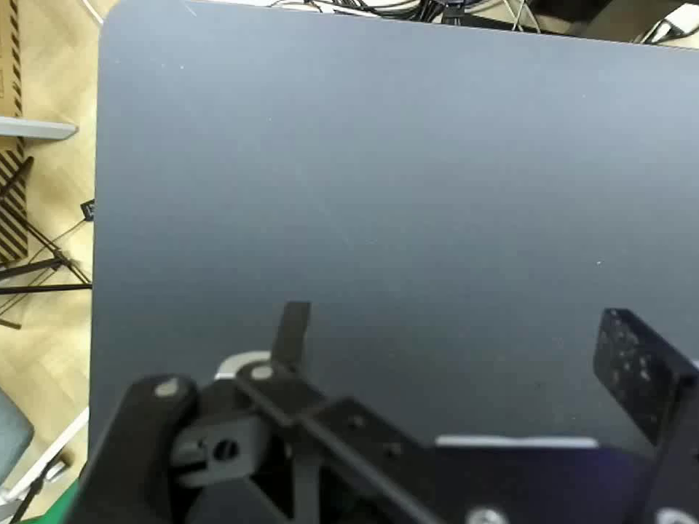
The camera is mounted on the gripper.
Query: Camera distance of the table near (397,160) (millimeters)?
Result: 566 millimeters
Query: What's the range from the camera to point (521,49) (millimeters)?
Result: 525 millimeters
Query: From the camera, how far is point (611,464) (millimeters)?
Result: 92 millimeters
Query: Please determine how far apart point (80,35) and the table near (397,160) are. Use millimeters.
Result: 1088 millimeters
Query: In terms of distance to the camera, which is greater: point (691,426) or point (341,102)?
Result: point (341,102)
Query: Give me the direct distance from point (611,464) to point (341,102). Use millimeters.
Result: 516 millimeters
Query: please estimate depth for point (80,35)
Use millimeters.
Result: 1286 millimeters
